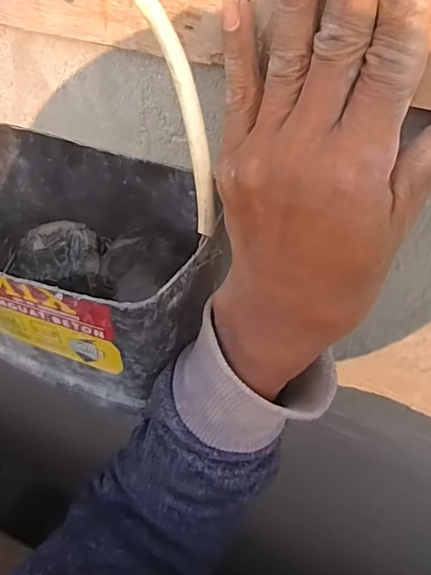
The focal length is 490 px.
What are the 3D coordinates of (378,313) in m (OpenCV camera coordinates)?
(0.113, 0.012, 0.375)

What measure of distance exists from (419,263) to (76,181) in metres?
0.23

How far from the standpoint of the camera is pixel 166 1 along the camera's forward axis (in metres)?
0.19

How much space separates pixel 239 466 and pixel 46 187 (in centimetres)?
23.7

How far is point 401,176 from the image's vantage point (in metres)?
0.21

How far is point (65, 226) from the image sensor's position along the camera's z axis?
1.231 ft

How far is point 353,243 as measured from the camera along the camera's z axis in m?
0.20

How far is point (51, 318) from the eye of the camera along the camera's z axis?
0.27m

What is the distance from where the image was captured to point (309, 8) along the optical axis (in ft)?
0.56

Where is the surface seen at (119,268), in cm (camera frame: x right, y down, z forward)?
(-5.9, -1.5, 29.1)

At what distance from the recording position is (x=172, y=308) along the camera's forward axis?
26.4 centimetres

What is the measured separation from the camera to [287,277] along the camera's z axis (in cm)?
21.3

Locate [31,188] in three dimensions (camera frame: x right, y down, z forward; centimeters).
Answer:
(-15.0, -8.2, 37.1)

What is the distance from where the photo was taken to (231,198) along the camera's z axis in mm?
219
